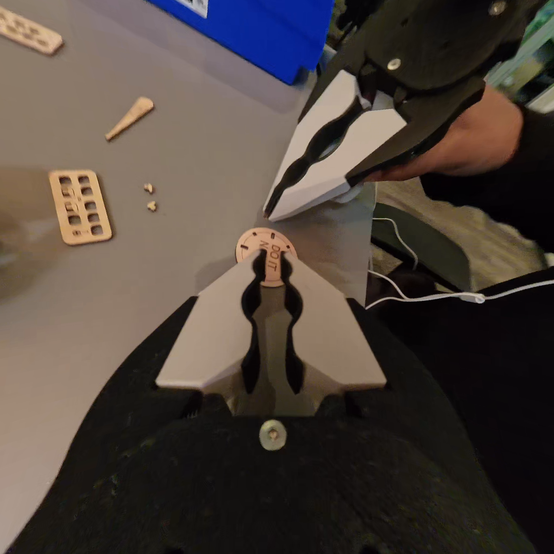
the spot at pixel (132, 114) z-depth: 189 millimeters.
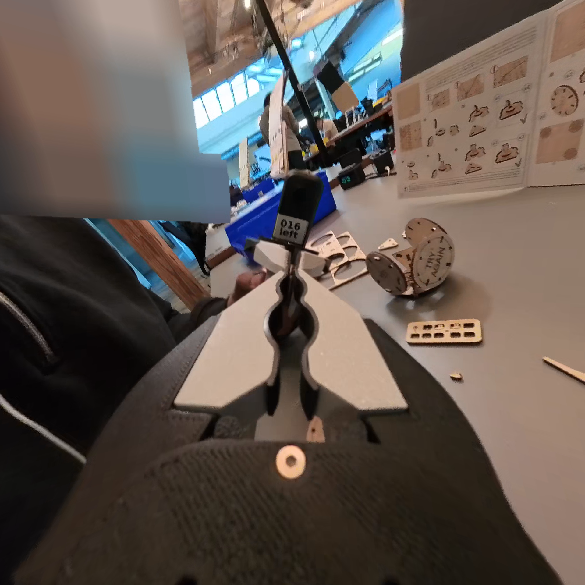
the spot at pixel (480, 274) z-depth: 239 millimeters.
